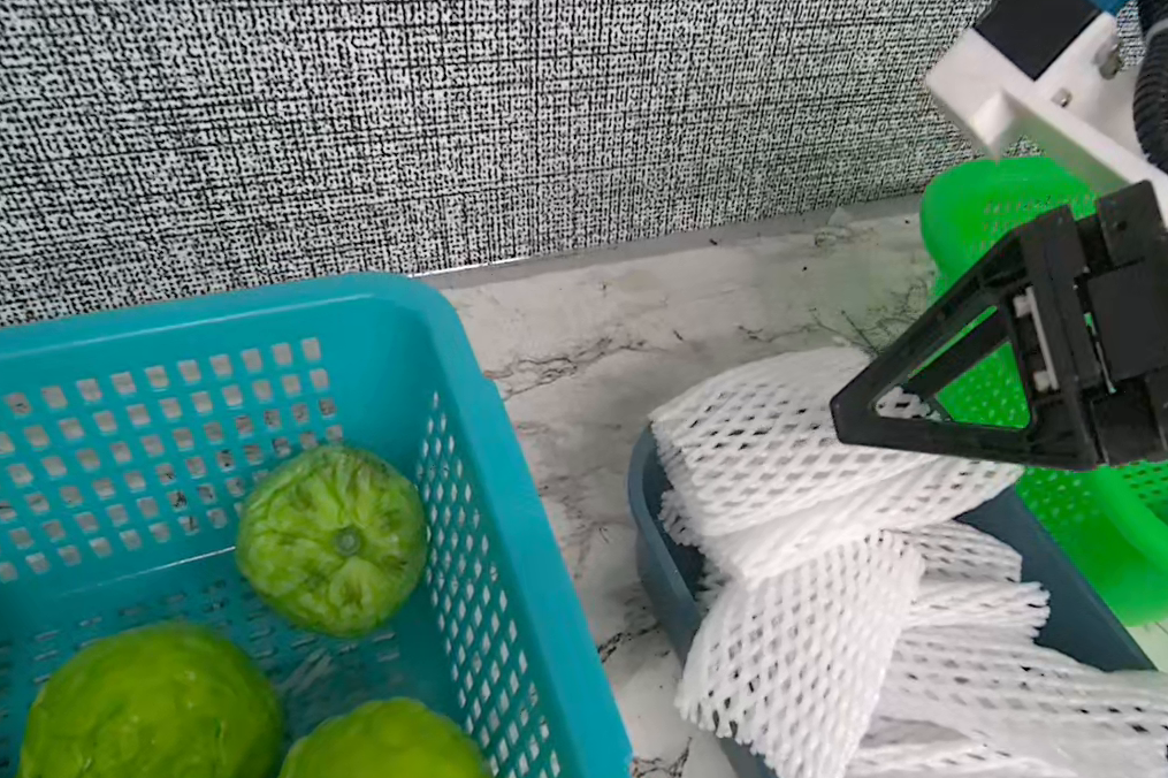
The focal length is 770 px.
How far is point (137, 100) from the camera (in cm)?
35.4
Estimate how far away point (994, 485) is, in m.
0.309
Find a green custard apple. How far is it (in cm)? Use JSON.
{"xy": [328, 551], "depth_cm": 28.0}
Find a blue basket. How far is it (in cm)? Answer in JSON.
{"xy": [22, 474], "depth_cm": 27.8}
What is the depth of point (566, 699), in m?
0.218
